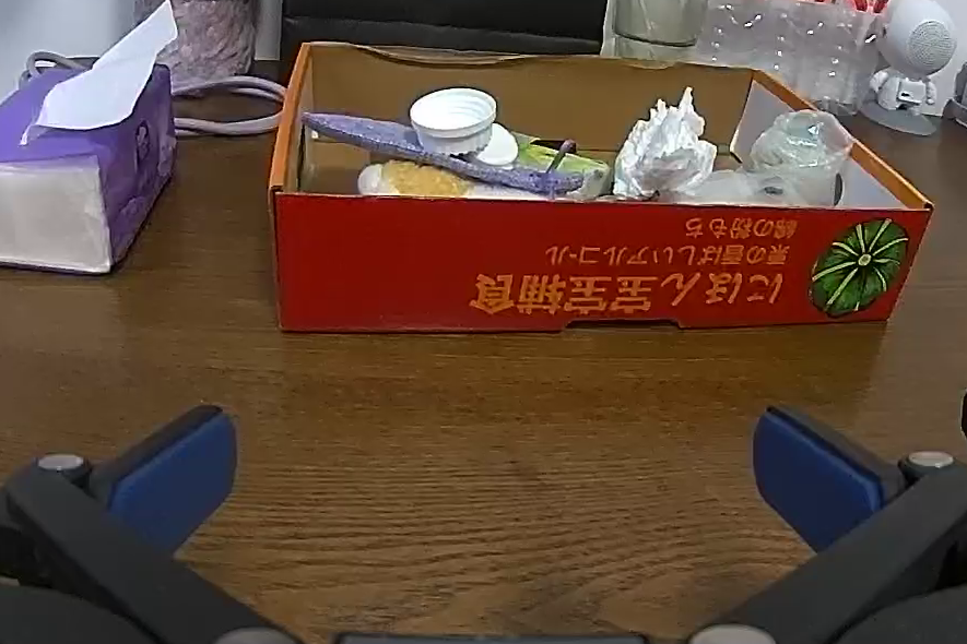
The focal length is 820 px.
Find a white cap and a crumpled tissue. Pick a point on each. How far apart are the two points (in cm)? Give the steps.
White cap: at (452, 119), depth ≈ 39.0 cm
Crumpled tissue: at (661, 146), depth ≈ 42.5 cm
Gap across the image ≈ 10.8 cm
Depth gap = 42.5 − 39.0 = 3.5 cm
Total distance = √(gap across the image² + depth gap²) = √(10.8² + 3.5²) = 11.4 cm
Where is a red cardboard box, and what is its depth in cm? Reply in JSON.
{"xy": [590, 277], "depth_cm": 37.2}
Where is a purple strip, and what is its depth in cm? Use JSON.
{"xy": [381, 141], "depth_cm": 38.8}
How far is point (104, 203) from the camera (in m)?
0.369
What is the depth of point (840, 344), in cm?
40.0
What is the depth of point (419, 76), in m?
0.552
